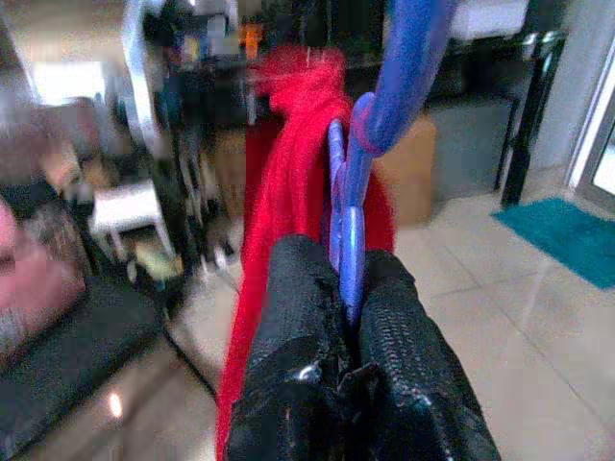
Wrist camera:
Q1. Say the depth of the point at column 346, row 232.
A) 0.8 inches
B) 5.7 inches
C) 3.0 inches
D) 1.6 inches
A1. C)

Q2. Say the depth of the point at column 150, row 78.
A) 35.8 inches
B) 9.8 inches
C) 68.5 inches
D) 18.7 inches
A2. B)

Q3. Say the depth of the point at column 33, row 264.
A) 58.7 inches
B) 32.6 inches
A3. B)

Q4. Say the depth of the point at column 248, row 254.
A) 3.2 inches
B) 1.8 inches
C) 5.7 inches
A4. C)

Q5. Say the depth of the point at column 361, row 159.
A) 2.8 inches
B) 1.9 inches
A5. A)

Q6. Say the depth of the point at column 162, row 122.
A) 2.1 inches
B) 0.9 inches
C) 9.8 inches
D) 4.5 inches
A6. C)

